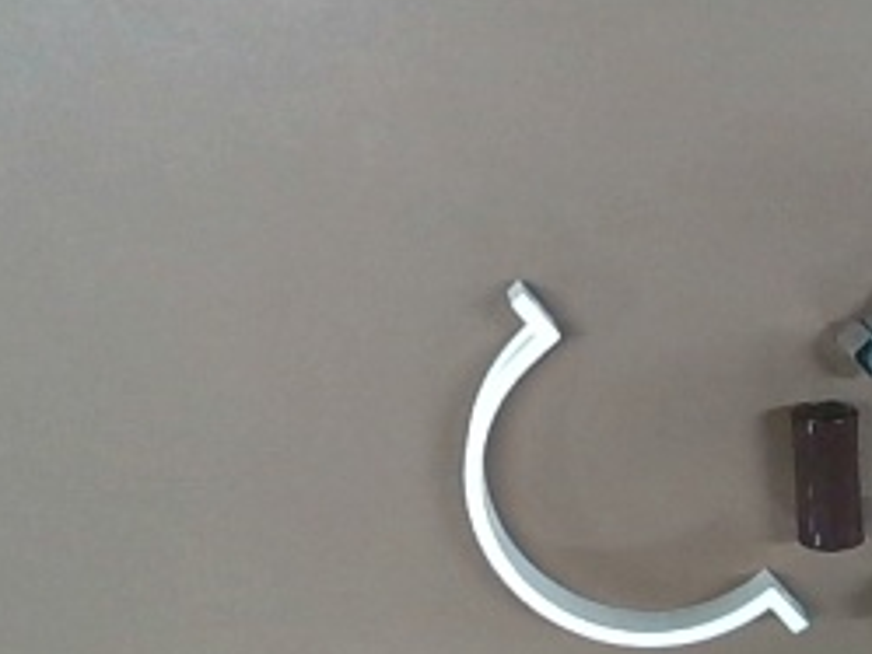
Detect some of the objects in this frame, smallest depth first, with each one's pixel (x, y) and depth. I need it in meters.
dark brown cylinder: [824, 435], 0.591 m
white curved plastic part: [765, 592], 0.610 m

